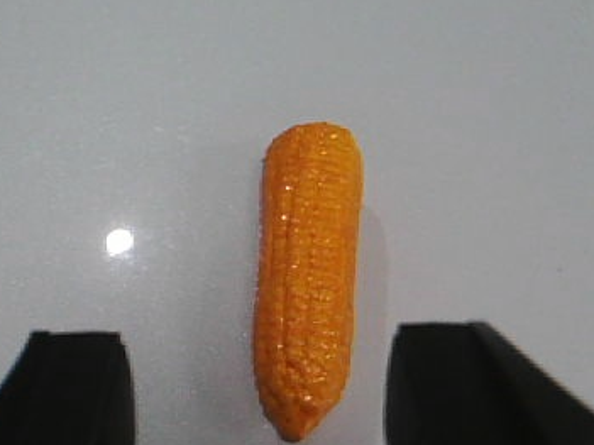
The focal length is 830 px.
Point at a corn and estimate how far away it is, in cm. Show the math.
Location: (310, 190)
Edge pixels: (296, 441), (316, 123)
Size in pixels = √((316 - 296)² + (441 - 123)²) = 319 px
Actual size ≈ 13.3 cm
Distance from the camera = focal length · actual size / size in pixels = 830 · 13.3 / 319 = 34.6 cm
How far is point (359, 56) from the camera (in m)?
0.443
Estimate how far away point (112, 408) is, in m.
0.098
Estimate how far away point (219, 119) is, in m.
0.424
